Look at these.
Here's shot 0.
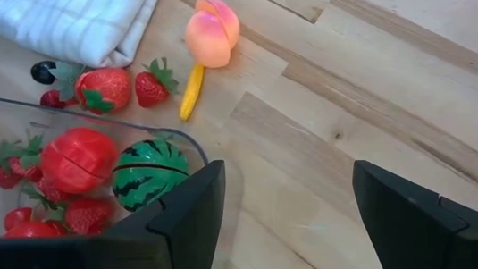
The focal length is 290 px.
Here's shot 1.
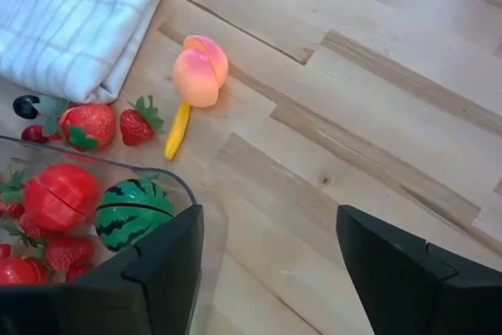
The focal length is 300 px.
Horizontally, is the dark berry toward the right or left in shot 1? Left
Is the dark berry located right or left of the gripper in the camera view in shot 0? Left
